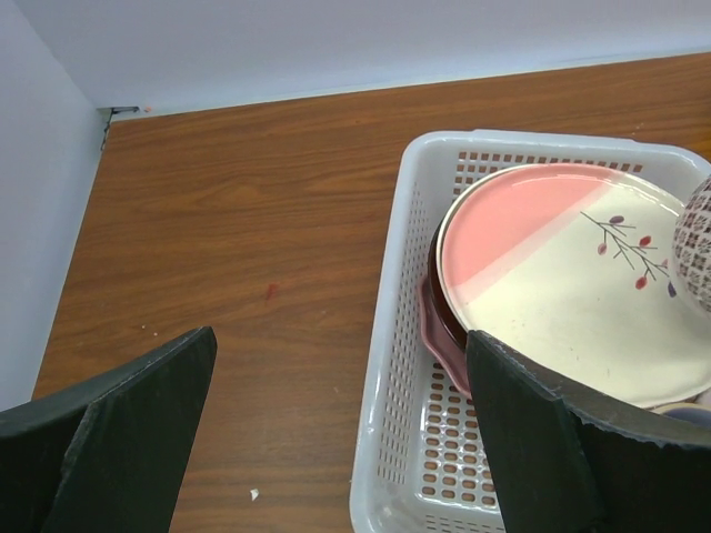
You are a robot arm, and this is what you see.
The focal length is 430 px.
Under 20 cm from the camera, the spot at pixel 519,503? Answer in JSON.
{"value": true}
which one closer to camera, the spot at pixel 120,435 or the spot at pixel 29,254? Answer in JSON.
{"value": "spot at pixel 120,435"}
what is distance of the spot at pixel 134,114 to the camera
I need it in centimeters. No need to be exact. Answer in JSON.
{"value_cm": 62}
